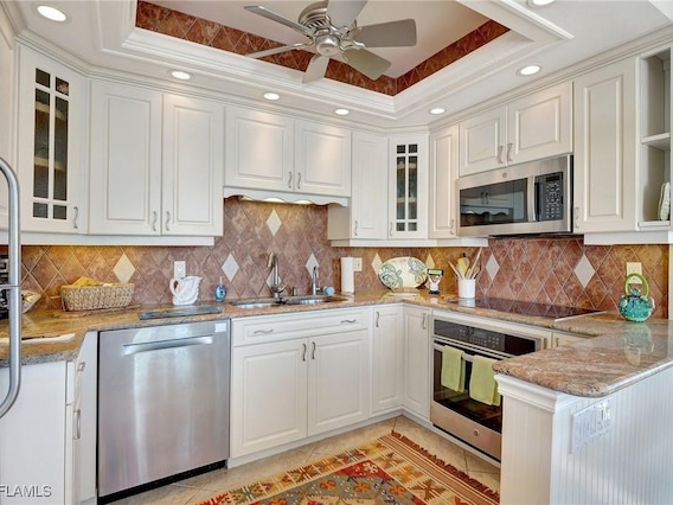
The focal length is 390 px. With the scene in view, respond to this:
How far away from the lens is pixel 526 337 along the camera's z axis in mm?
2130

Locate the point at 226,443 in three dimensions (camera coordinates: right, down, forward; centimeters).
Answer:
(-64, 113, 234)

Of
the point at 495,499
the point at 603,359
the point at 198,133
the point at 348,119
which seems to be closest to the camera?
the point at 603,359

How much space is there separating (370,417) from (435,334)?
0.80m

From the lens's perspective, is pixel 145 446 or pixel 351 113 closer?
pixel 145 446

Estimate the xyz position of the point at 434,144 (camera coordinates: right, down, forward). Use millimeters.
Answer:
(814, -900, 3232)

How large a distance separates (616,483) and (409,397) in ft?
5.55

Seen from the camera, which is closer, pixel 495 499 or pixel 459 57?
pixel 495 499

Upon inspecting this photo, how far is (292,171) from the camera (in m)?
2.88

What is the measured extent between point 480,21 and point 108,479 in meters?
3.43

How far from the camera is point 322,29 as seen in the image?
5.95ft

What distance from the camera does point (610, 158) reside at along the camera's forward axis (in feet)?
6.70

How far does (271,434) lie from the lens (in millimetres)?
2481

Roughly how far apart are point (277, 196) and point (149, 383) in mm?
1450

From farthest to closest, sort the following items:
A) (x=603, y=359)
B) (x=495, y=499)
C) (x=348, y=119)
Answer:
(x=348, y=119), (x=495, y=499), (x=603, y=359)

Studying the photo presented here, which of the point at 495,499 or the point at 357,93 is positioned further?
the point at 357,93

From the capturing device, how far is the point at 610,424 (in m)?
1.31

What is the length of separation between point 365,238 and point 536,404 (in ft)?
7.22

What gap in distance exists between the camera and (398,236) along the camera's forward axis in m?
3.33

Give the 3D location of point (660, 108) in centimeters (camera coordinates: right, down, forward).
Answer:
(174, -77, 205)

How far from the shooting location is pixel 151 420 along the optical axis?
6.94 feet

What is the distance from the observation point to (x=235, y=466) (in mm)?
2409

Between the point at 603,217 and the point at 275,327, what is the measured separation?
6.51ft
